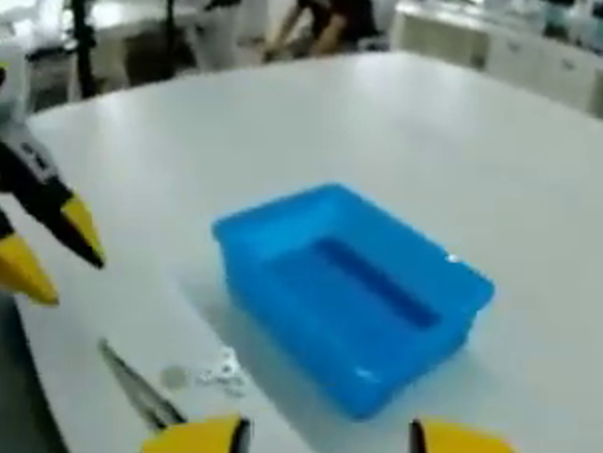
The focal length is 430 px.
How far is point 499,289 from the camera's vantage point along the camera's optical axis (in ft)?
1.10

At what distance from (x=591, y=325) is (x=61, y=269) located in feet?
1.50

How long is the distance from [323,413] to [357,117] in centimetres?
52.1

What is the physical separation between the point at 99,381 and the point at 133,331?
48 millimetres

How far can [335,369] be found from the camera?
0.746 feet

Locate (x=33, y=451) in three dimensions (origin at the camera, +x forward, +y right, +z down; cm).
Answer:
(20.0, -17.0, 14.2)

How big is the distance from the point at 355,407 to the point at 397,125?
514mm

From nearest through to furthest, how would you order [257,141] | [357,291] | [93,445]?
[93,445] < [357,291] < [257,141]

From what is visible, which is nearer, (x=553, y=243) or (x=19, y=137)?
(x=19, y=137)

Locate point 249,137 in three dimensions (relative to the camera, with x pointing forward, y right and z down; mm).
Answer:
(572, -72, -122)

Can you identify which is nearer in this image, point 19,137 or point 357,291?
point 19,137

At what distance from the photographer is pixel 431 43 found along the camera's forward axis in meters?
3.03

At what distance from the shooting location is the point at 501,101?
85.0cm

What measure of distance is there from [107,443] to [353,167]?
0.41 m

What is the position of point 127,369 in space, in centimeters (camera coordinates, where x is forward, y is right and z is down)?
(25.2, -11.5, 9.4)

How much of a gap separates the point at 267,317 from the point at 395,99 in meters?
0.62

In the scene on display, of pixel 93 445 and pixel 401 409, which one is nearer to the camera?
pixel 93 445

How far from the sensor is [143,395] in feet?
0.78

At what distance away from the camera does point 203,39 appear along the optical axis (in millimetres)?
2138

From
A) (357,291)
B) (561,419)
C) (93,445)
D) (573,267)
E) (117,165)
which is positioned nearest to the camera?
(93,445)

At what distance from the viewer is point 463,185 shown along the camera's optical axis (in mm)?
489

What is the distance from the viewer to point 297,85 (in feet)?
2.63

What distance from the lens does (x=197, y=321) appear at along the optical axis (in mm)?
294
